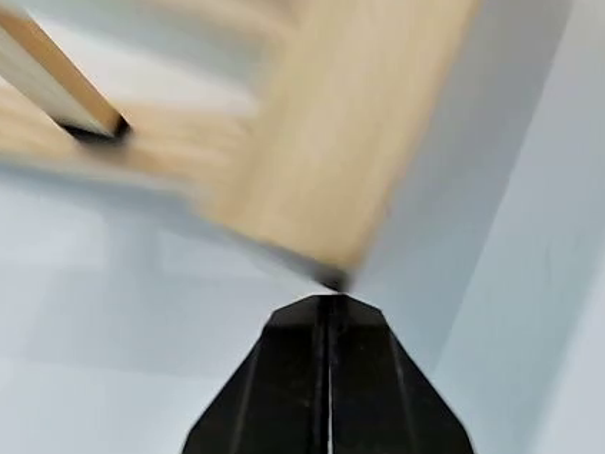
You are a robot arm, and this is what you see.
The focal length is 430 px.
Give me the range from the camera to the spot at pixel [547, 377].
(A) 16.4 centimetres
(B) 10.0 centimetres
A
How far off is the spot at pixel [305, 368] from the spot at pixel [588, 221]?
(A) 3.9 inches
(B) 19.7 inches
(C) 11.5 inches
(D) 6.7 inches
D
